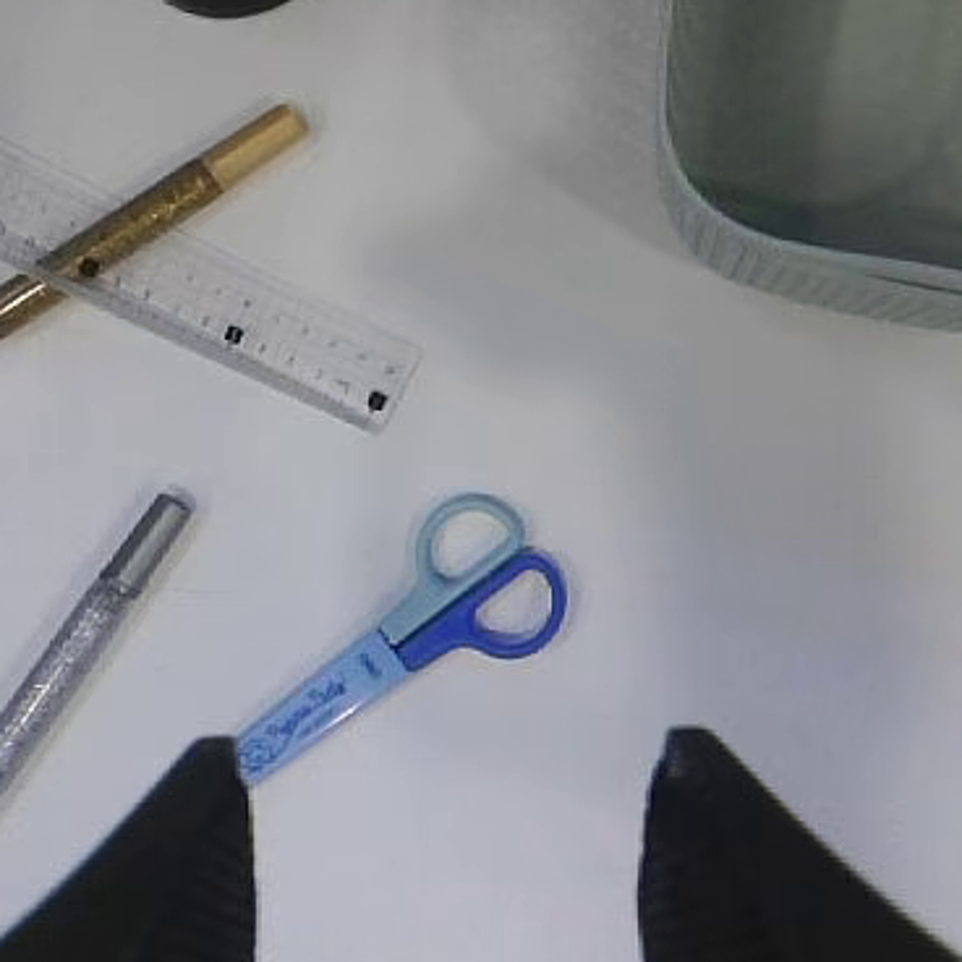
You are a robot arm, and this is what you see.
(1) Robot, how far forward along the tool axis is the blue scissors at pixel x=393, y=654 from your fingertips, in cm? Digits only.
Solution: 24
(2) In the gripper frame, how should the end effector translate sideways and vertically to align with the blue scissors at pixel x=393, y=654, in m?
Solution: left by 0.01 and down by 0.13
